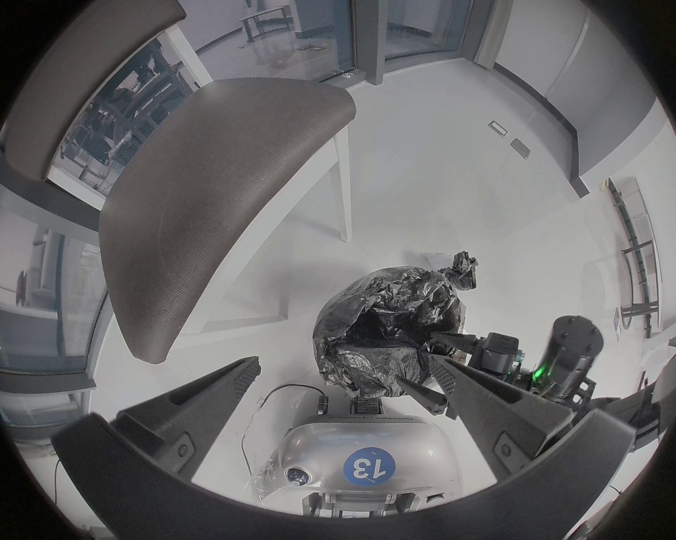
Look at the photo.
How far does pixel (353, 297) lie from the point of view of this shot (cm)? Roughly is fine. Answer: ~27 cm
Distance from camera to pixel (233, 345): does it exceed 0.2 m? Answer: yes
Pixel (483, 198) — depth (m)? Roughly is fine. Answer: ~0.57 m
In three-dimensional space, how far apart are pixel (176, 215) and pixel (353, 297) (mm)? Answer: ~239 mm
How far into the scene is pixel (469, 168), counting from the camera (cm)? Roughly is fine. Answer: ~60 cm
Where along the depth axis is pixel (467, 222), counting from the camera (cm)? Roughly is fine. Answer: ~56 cm
